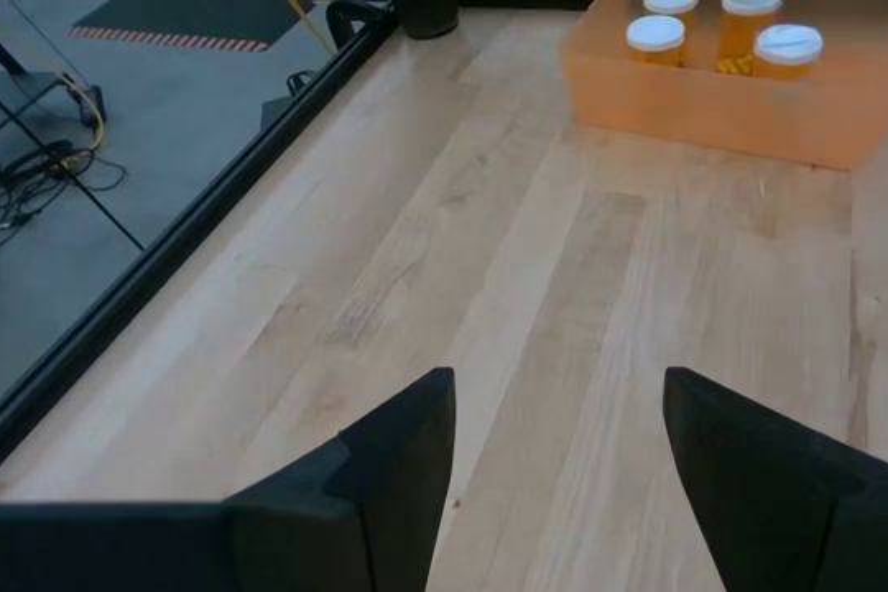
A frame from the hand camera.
Q1. Using clock directions with 12 straight ahead, is the white cap at <790, 43> nearer 9 o'clock or 3 o'clock for someone behind the camera facing the same way?
(A) 3 o'clock (B) 9 o'clock
A1. A

Q2. Which way, right or left, should you tell someone standing behind the camera and facing the same way to turn so the white cap at <790, 43> is straight ahead?
(A) right (B) left
A2. A

Q3. From the point of view of a person staring straight into this camera, is the orange bin at <818, 120> toward their left or right?
(A) left (B) right
A3. A

